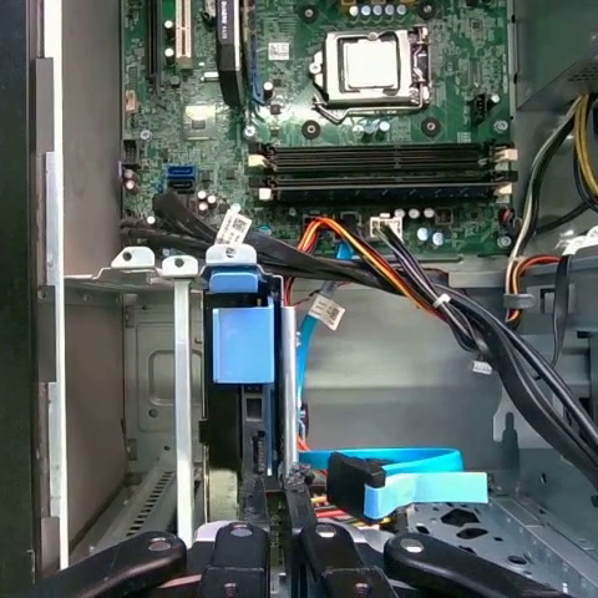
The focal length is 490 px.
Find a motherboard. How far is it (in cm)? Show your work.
Location: (359, 112)
Edges: (123, 129), (511, 129)
Size in pixels = 511 - 123 = 388 px
Real size ≈ 24.4 cm
Depth = focal length × real size / size in pixels = 490 × 24.4 / 388 = 30.8 cm
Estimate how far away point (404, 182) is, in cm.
29.4
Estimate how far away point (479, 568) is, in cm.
9.6
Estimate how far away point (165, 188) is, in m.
0.310
